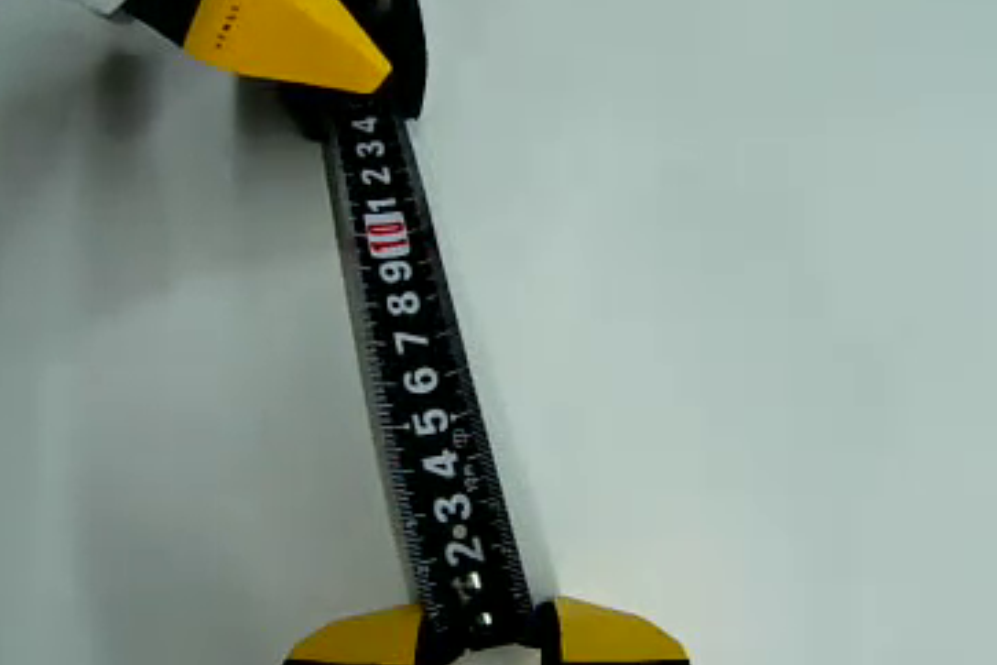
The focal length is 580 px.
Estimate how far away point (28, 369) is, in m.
0.145
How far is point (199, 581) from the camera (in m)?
0.127
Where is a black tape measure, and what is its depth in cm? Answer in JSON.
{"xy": [435, 454], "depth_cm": 12.0}
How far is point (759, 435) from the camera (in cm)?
14.2
